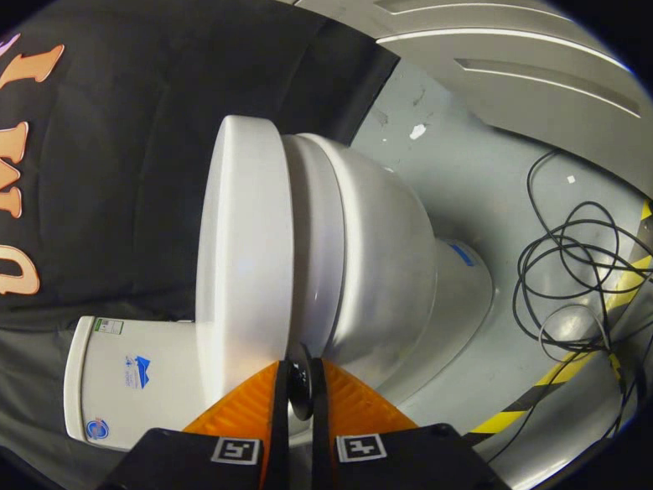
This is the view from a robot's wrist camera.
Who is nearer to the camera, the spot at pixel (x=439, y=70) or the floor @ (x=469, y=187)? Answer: The spot at pixel (x=439, y=70)
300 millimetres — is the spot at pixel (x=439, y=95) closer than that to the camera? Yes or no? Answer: No
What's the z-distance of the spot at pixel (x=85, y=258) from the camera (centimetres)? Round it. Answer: 80 centimetres
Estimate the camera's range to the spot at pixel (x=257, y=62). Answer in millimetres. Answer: 721 millimetres
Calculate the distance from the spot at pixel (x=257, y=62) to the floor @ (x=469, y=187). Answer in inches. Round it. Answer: 33 inches
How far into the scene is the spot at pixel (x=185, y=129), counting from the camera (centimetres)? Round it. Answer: 77 centimetres
